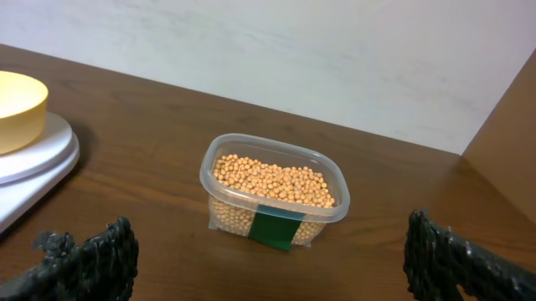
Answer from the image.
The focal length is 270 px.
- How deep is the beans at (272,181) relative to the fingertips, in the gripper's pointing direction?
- 7.6in forward.
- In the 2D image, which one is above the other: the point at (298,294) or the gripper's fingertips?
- The gripper's fingertips.
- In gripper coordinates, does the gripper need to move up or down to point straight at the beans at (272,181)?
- Down.
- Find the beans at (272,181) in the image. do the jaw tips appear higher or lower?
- Lower.
